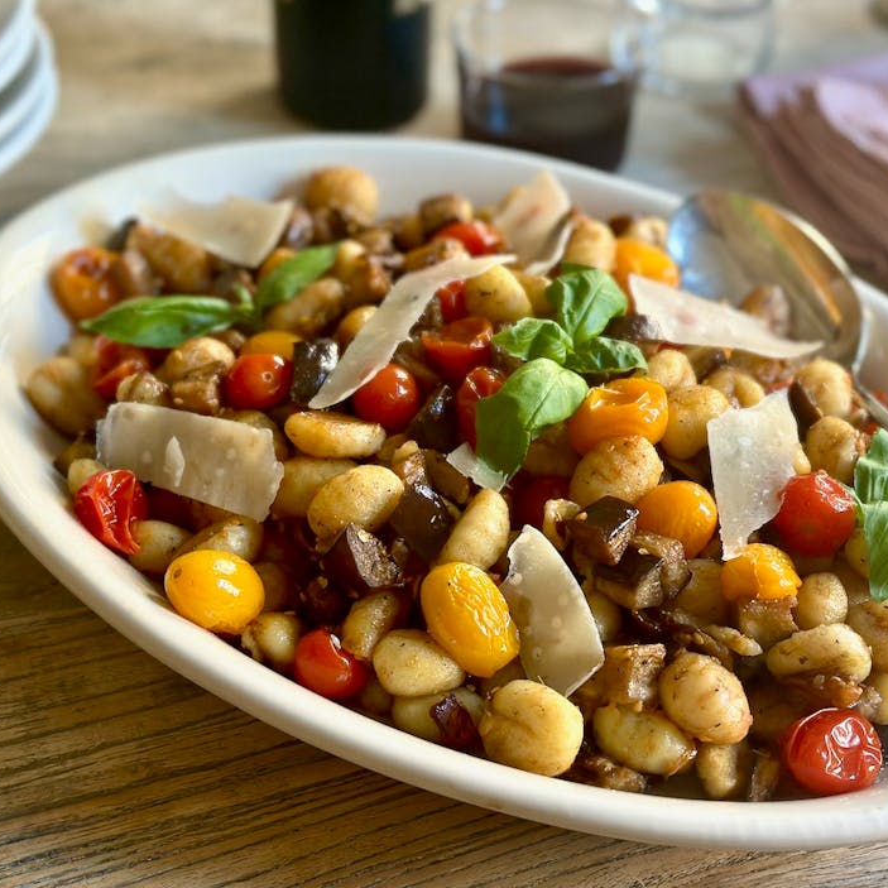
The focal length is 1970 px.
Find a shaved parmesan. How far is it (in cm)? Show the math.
Location: (396, 325)
Endpoints: (310, 407), (509, 254)
Size in the image = sqrt((509 - 310)^2 + (407 - 254)^2) = 251 px
Real size ≈ 7.8 cm
Depth = focal length * real size / size in the image = 1970 * 7.8 / 251 = 61.2 cm
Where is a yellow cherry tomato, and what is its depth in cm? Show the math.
Location: (469, 618)
Endpoints: (436, 566), (502, 667)
Size in the image = sqrt((502 - 436)^2 + (667 - 566)^2) = 121 px
Real size ≈ 3.3 cm
Depth = focal length * real size / size in the image = 1970 * 3.3 / 121 = 53.7 cm
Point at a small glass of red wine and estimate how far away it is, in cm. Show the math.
Location: (545, 77)
Endpoints: (455, 18), (627, 132)
Size in the image = sqrt((627 - 455)^2 + (132 - 18)^2) = 206 px
Real size ≈ 8.5 cm
Depth = focal length * real size / size in the image = 1970 * 8.5 / 206 = 81.3 cm
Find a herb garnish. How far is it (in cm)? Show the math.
Location: (209, 307)
Endpoints: (84, 329), (335, 258)
Size in the image = sqrt((335 - 84)^2 + (329 - 258)^2) = 261 px
Real size ≈ 8.5 cm
Depth = focal length * real size / size in the image = 1970 * 8.5 / 261 = 64.2 cm
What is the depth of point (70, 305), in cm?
66.5
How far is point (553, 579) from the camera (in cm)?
55.2
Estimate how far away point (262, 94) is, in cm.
88.4
